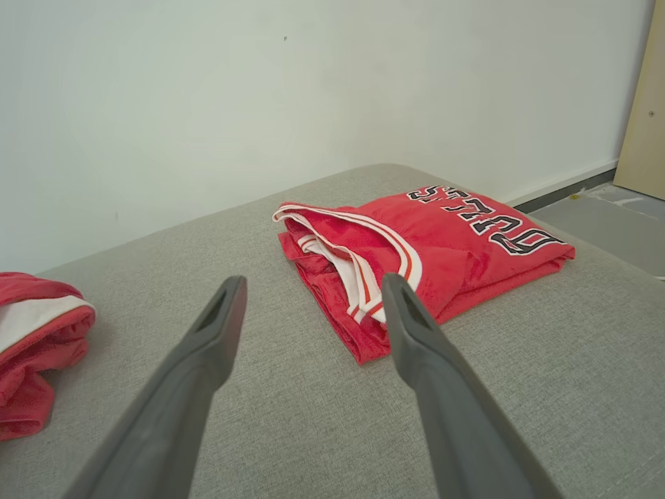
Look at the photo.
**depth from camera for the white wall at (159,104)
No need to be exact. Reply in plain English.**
The photo places the white wall at (159,104) at a depth of 562 millimeters.

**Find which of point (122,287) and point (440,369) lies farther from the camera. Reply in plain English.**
Given point (122,287) and point (440,369), the farther one from the lens is point (122,287).

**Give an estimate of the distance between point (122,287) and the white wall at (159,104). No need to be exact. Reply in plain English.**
distance from point (122,287) to the white wall at (159,104) is roughly 362 millimeters

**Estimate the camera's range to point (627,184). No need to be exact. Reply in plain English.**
Measured from the camera, point (627,184) is 912 millimeters away.

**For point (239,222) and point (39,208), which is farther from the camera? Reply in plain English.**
For point (239,222) versus point (39,208), the deeper object is point (39,208).

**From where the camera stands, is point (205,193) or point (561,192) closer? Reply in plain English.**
Depth-wise, of point (205,193) and point (561,192), the nearer is point (205,193).

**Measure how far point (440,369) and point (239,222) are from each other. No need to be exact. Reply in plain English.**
Measured in 3D, the distance from point (440,369) to point (239,222) is 391 millimeters.

